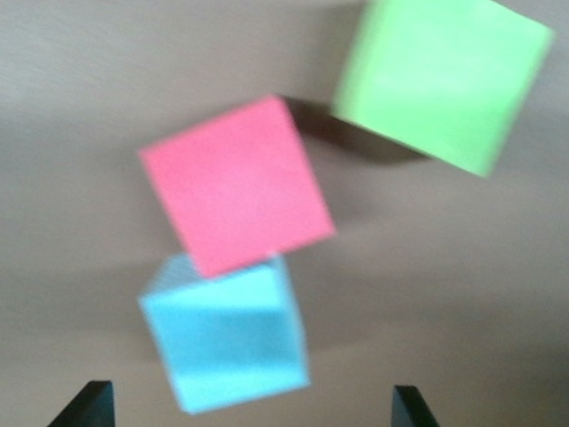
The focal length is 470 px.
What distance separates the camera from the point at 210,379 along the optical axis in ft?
0.706

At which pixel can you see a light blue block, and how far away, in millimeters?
(232, 337), 210 millimeters

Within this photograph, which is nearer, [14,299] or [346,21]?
[346,21]

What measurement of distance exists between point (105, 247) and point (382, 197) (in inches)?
6.08

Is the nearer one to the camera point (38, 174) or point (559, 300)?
point (38, 174)

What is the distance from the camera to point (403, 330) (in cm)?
27.5

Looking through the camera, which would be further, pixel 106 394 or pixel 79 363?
pixel 79 363

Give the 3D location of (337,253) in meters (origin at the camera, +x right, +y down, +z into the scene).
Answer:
(0.029, 0.023, 0.263)

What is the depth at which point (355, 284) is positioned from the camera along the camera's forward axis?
268 mm

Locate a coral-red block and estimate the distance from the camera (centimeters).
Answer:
(237, 182), 19.3 centimeters

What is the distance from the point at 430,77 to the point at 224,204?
95 mm

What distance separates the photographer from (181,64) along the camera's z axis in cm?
23.8

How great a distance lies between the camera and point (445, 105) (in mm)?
187

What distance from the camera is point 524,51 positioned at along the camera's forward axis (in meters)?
0.182

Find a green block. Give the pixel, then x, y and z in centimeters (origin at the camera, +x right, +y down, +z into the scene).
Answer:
[441, 67], at (6.0, -5.6, 18.3)

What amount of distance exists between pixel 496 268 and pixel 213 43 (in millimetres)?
195

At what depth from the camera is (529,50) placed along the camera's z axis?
0.182 metres

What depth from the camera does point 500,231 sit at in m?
0.261

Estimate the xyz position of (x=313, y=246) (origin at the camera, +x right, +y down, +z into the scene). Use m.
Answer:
(0.016, 0.018, 0.262)

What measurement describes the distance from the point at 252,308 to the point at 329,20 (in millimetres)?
144
